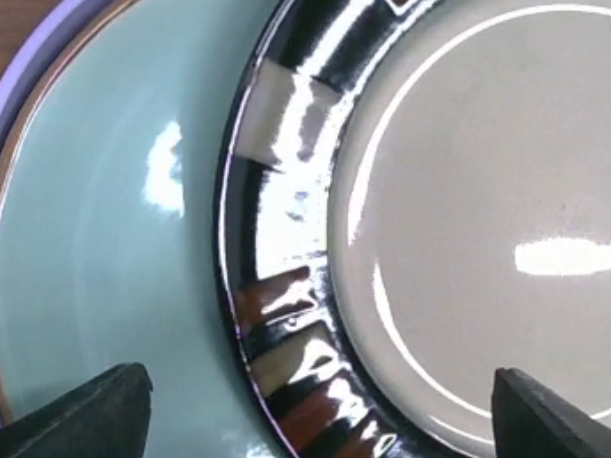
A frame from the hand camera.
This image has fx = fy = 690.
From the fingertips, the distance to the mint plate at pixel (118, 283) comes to 6 cm.
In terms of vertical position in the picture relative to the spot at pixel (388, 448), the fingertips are further up.
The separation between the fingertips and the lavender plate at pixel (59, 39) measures 10 cm.
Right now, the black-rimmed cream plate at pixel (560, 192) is 11 cm from the gripper tips.
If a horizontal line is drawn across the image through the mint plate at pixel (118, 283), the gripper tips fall below it.
